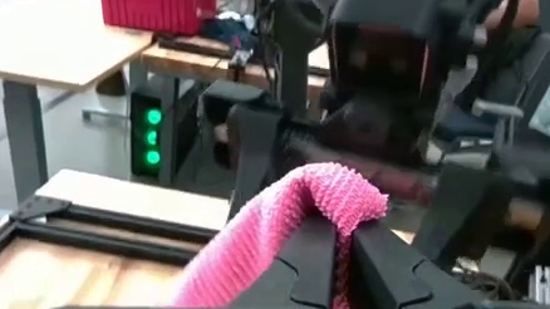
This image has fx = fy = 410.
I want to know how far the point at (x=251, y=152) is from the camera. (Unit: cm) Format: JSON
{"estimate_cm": 18.9}

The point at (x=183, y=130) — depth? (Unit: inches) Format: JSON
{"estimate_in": 87.6}

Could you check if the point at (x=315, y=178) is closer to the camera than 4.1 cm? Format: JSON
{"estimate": false}

